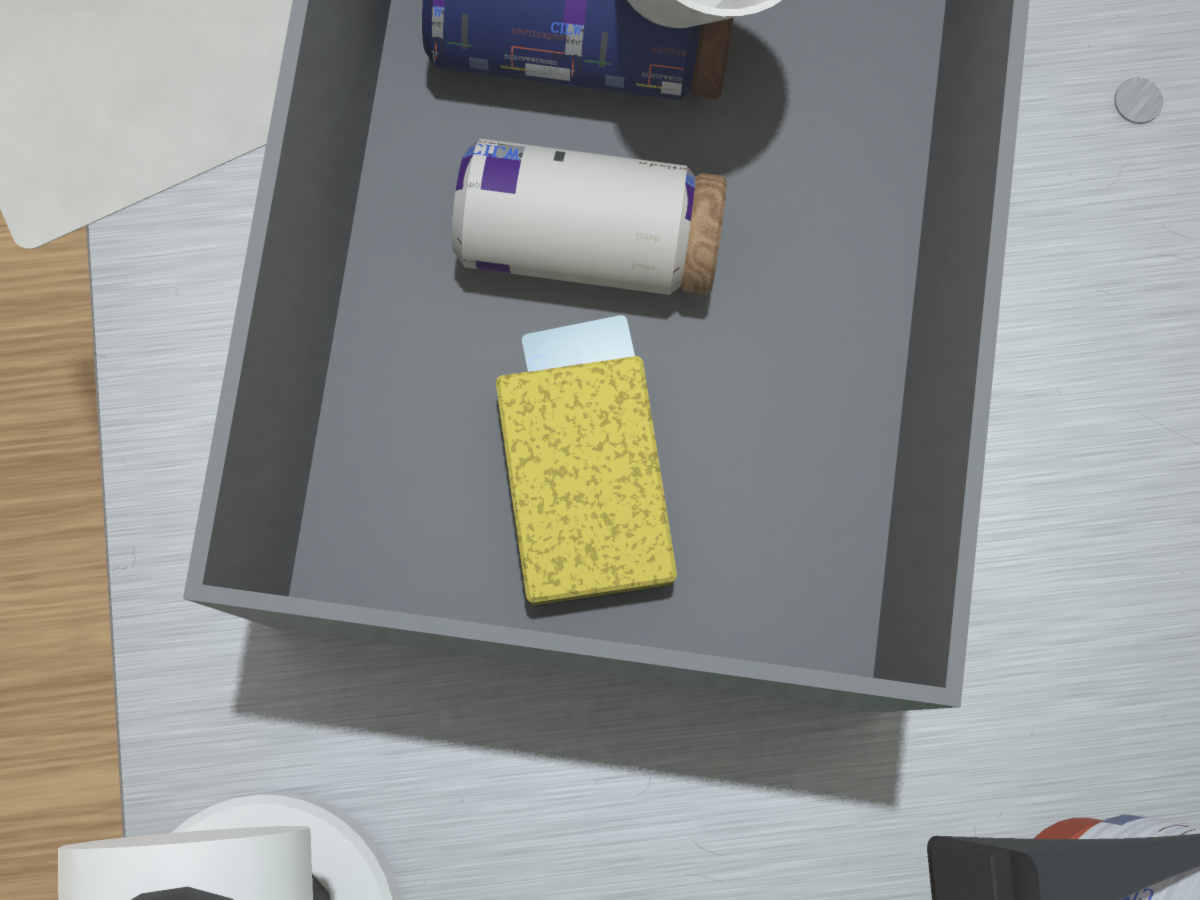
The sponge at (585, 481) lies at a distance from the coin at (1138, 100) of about 35.3 centimetres.
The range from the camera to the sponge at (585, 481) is 76.1 centimetres.
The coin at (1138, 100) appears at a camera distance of 82.8 centimetres.
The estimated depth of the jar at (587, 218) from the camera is 75.0 centimetres.
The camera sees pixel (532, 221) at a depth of 75.2 centimetres.
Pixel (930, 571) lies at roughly 66.8 centimetres from the camera.
